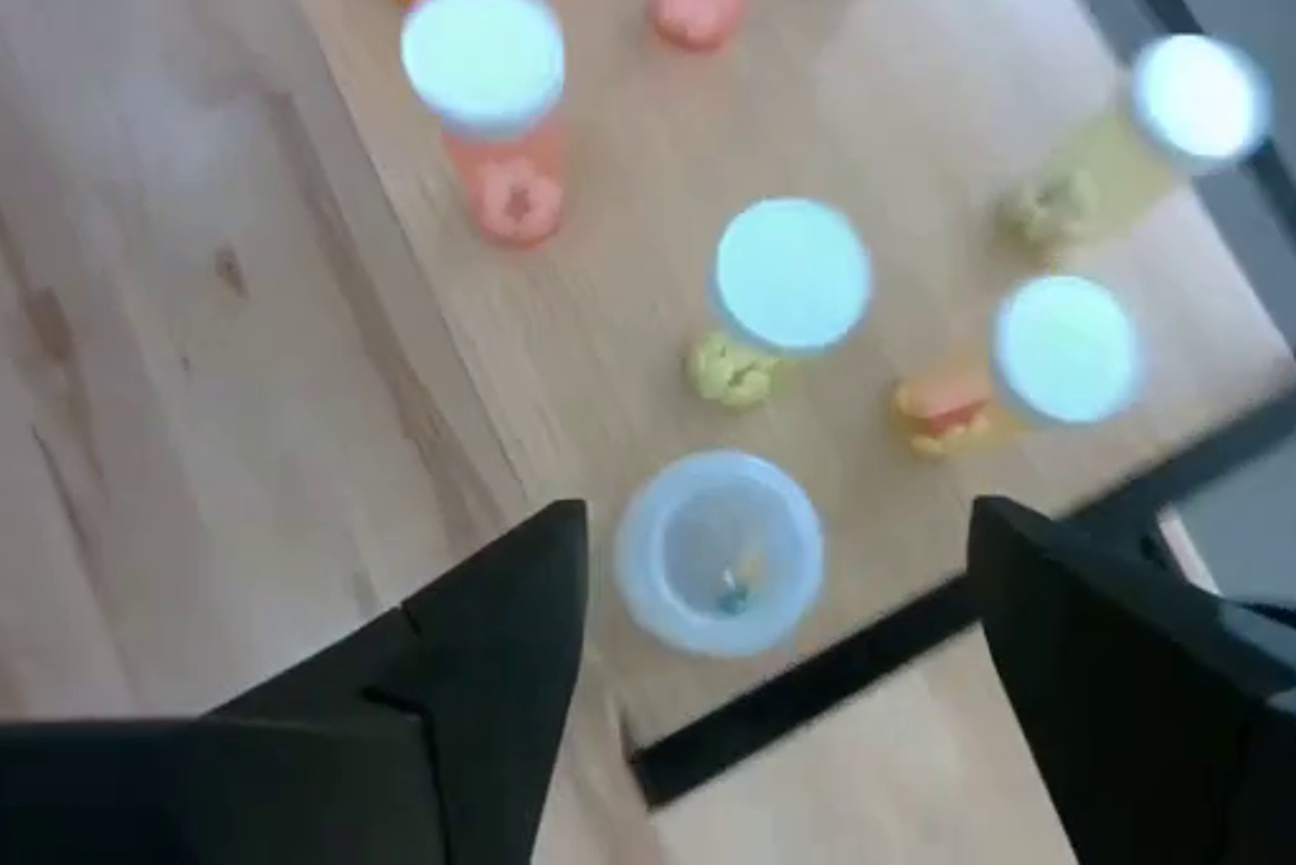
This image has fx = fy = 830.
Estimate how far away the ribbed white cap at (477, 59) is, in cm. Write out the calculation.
Physical span ~ 2.6 cm
Opposite edges: (401, 59), (564, 59)
Span in pixels = 564 - 401 = 163 px
Distance from the camera = focal length * physical span / span in pixels = 830 * 2.6 / 163 = 13.2 cm
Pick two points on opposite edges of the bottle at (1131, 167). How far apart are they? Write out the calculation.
Physical span ~ 5.8 cm
Opposite edges: (1047, 252), (1244, 55)
Span in pixels = sqrt((1244 - 1047)**2 + (252 - 55)**2) = 279 px
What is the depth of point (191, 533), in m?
0.304
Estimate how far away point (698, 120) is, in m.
0.207
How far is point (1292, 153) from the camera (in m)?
1.461
